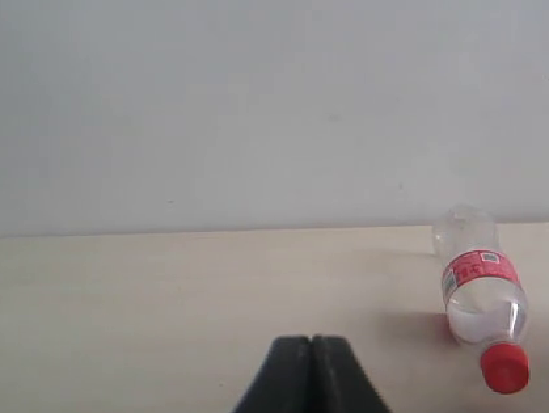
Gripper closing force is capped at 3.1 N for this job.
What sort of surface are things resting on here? A plain, light beige surface
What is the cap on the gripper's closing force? 3.1 N
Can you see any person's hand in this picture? No, there isn't one.
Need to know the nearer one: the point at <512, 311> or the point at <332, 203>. point at <512, 311>
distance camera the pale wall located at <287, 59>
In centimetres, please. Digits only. 63.7
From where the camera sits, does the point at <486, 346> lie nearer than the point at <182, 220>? Yep.
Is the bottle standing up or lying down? The bottle is lying on its side.
